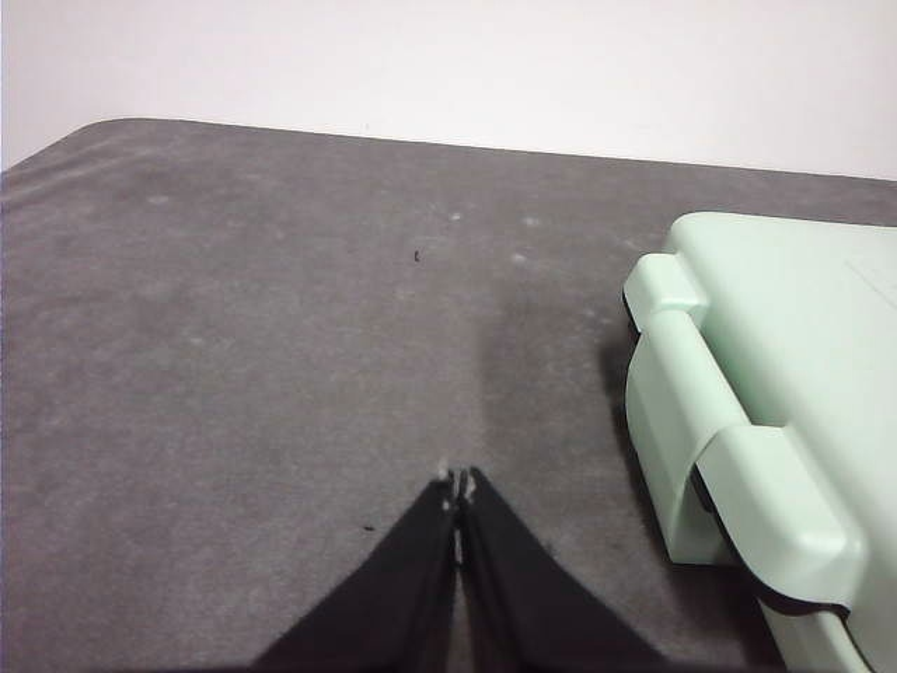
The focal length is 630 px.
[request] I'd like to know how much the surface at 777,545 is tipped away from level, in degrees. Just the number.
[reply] 74
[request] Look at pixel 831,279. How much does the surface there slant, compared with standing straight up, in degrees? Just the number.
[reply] 90
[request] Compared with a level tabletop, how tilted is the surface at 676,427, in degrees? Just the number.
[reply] 89
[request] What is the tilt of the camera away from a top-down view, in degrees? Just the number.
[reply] 57
